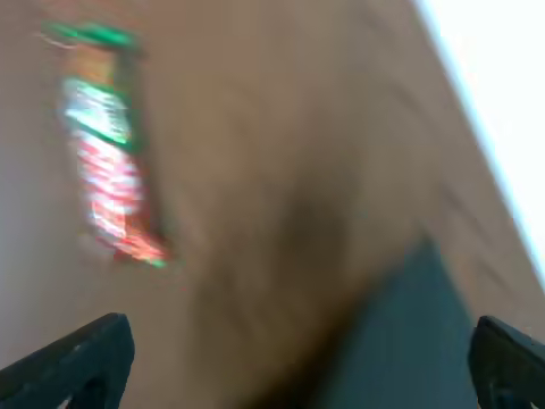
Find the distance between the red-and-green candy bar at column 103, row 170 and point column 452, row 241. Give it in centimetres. 32.9 cm
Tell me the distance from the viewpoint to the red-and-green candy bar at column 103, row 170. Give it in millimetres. 208 mm
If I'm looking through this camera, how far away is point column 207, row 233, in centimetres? 25.5 cm
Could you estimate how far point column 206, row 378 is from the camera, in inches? 9.6 in
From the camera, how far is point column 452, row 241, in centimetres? 37.2 cm
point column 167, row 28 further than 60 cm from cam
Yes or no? No
